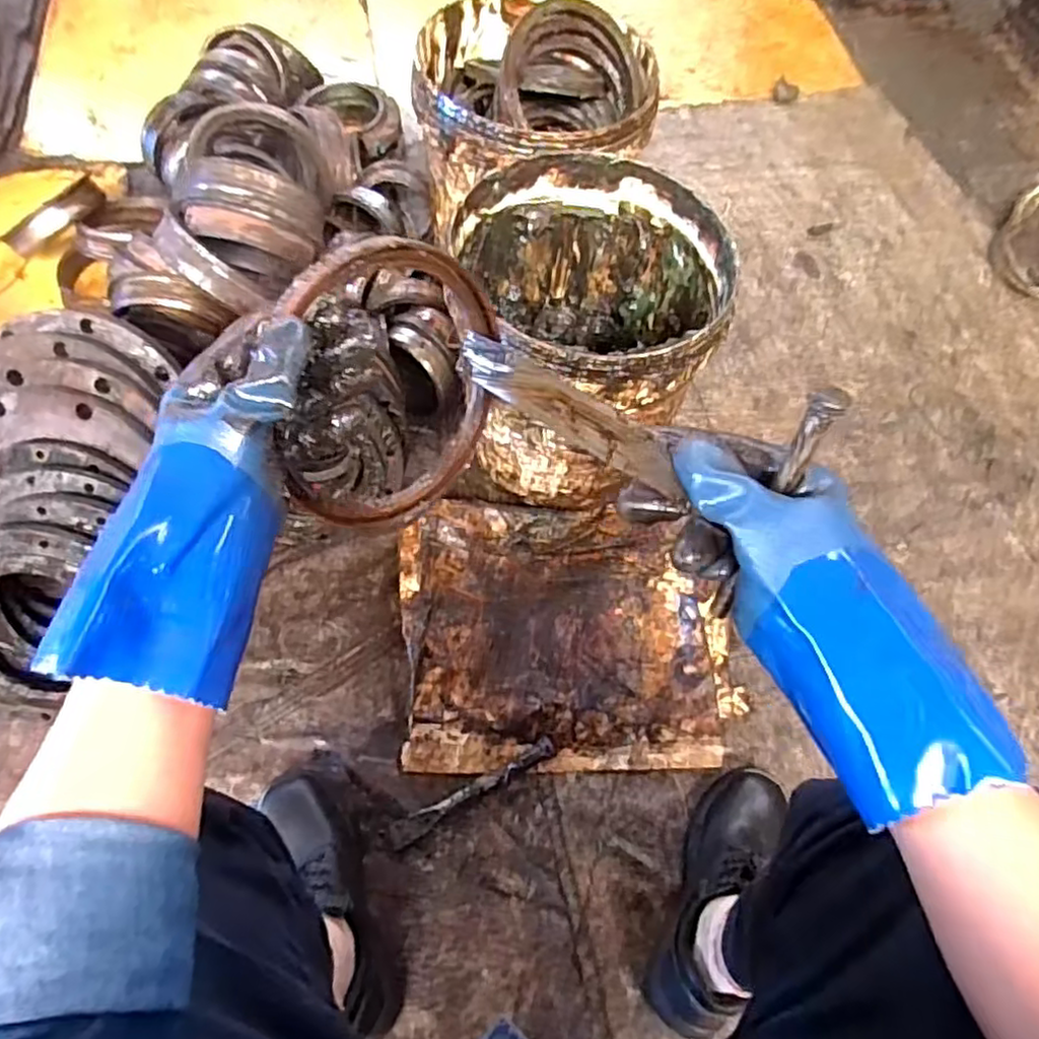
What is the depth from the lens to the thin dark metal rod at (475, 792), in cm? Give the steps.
Edges: (388, 843), (551, 743)
Actual size across the line of sight ≈ 21.8 cm
Size in pixels = √((551 - 388)² + (843 - 743)²) = 191 px
Focal length ≈ 670 px
Distance from the camera = focal length × actual size / size in pixels = 670 × 21.8 / 191 = 76.5 cm
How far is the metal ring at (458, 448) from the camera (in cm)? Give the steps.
Edges: (385, 237), (385, 524)
Actual size across the line of sight ≈ 18.4 cm
Size in pixels = 524 - 237 = 287 px
Distance from the camera = focal length × actual size / size in pixels = 670 × 18.4 / 287 = 43.0 cm
